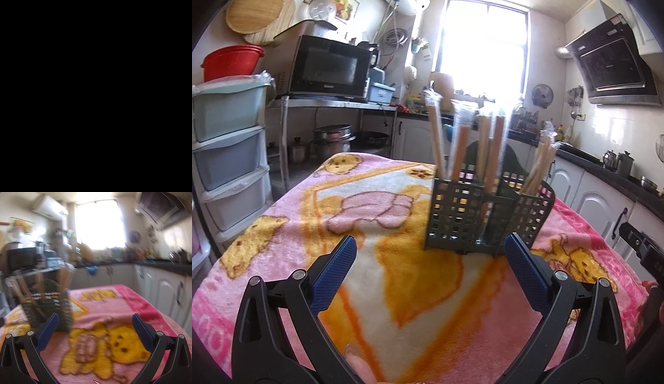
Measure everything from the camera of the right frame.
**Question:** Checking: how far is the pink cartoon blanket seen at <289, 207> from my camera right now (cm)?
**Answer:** 27.1cm

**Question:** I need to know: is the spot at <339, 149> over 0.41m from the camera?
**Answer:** yes

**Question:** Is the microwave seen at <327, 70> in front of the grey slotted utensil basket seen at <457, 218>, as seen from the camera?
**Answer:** no

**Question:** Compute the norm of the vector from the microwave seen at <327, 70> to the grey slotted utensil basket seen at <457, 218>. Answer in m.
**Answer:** 0.781m

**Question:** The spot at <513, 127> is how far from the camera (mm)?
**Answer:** 1774mm

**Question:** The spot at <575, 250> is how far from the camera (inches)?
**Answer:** 10.6in

